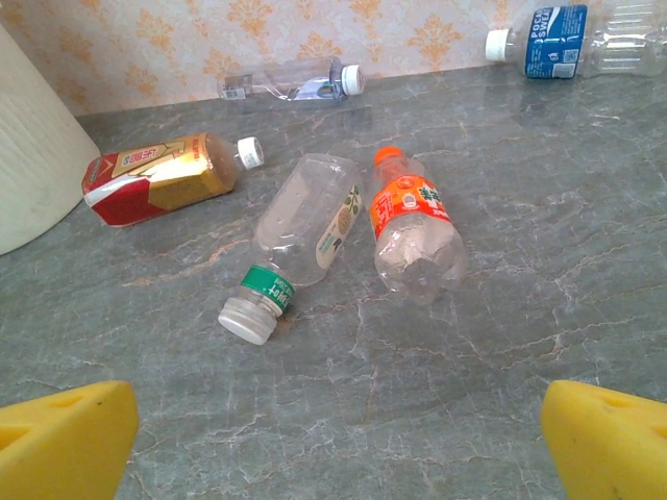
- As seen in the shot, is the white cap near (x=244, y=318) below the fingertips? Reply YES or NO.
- NO.
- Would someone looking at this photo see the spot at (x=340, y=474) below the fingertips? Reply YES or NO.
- YES.
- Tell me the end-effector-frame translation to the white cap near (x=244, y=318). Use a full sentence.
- In the end effector's own frame, reaching the white cap near (x=244, y=318) takes a move of 6.6 centimetres left, 9.9 centimetres down and 16.8 centimetres forward.
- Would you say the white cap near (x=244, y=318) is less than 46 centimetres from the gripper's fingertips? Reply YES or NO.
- YES.
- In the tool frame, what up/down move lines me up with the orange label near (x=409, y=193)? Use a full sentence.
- In gripper coordinates, the vertical correction needed to align with the orange label near (x=409, y=193) is 2.3 centimetres down.
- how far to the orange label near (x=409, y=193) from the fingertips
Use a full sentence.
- The distance from the fingertips to the orange label near (x=409, y=193) is 22.6 centimetres.
